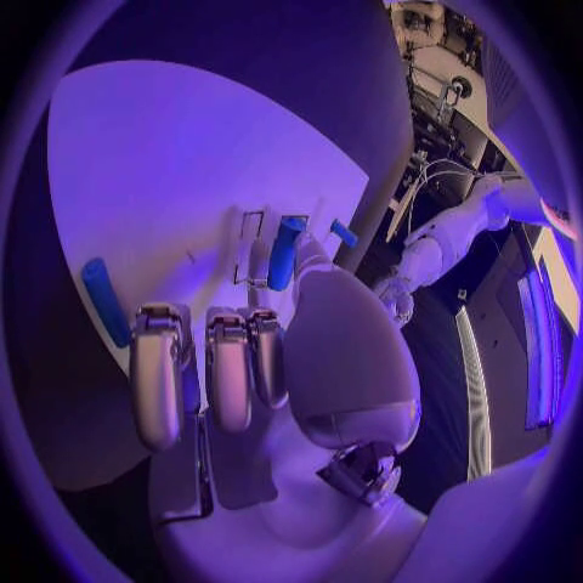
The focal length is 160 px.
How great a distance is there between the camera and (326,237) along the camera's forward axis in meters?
0.26

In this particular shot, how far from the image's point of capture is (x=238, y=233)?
0.13m

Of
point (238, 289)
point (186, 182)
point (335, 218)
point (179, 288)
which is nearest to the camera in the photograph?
point (186, 182)

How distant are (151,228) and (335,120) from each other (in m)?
0.19

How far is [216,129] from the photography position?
74mm

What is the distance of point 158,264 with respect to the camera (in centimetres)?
8.8

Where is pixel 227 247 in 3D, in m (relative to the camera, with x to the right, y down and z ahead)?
(-0.050, -0.029, 0.129)

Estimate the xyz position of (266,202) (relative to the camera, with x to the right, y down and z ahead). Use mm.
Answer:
(-19, -62, 135)

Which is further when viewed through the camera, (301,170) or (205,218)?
(301,170)

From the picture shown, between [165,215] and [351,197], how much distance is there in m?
0.28

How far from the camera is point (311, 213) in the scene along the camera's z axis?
0.19m

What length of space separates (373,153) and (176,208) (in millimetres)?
320

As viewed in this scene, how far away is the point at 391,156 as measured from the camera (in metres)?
0.32

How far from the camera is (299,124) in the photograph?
0.11 meters

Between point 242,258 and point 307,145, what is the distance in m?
0.11

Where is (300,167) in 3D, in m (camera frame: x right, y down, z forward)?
(0.012, -0.095, 0.140)

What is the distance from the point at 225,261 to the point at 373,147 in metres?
0.29

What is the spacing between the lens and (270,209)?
143 mm

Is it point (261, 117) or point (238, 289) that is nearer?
point (261, 117)

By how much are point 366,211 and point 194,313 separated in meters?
0.43

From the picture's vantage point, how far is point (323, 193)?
0.19 metres

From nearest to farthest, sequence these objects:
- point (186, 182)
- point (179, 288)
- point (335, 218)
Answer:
point (186, 182), point (179, 288), point (335, 218)

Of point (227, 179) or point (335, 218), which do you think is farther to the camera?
point (335, 218)
